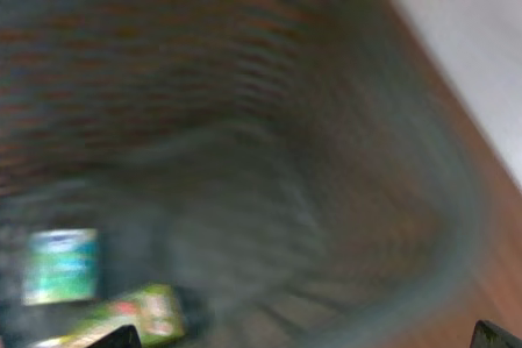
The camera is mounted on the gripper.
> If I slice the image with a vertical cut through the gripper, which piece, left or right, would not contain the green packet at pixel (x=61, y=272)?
right
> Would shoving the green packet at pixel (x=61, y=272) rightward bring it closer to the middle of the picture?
yes
